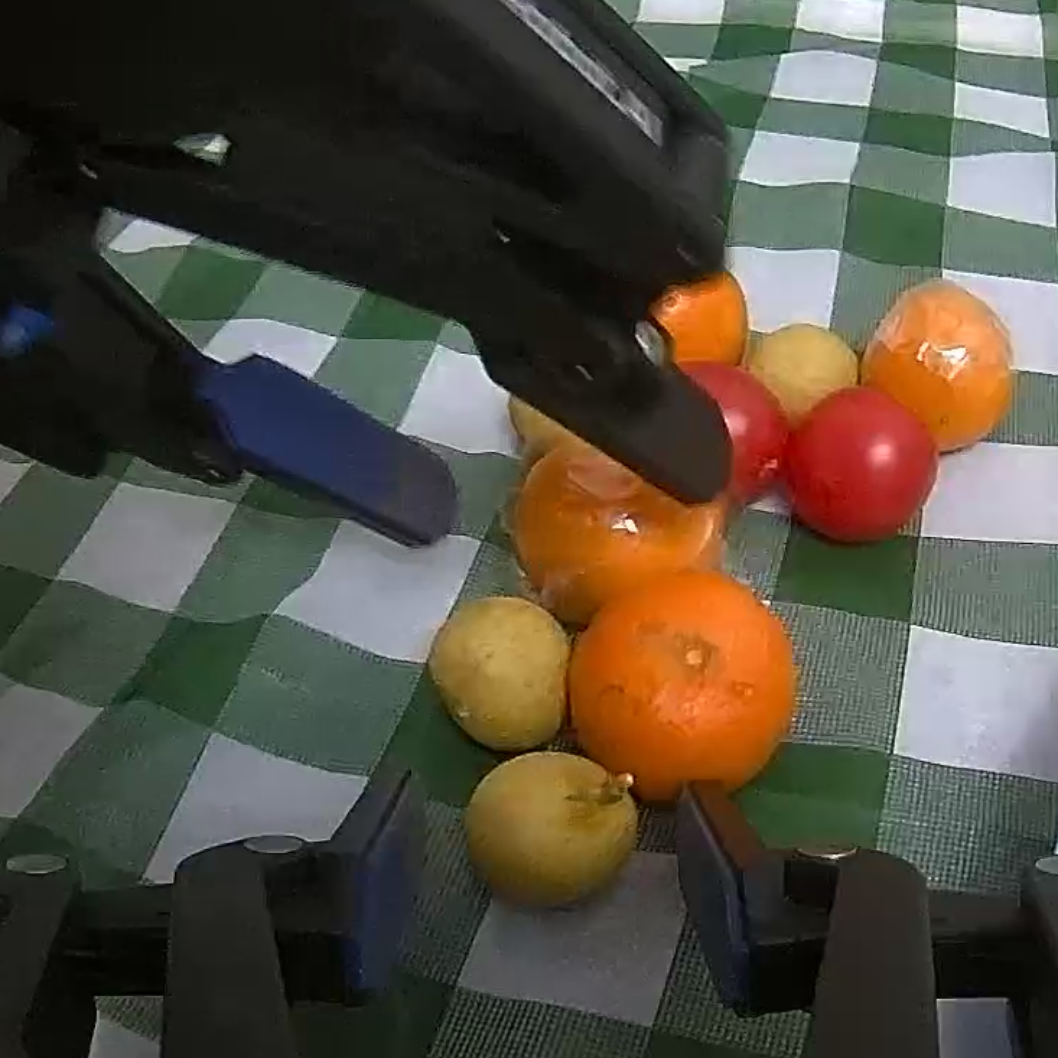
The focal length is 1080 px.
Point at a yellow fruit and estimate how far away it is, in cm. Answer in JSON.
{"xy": [501, 657], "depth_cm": 18.7}
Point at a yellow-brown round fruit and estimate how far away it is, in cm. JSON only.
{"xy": [806, 363], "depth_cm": 23.6}
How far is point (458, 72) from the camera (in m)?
0.08
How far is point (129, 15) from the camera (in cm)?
7.2
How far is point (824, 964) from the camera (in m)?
0.07
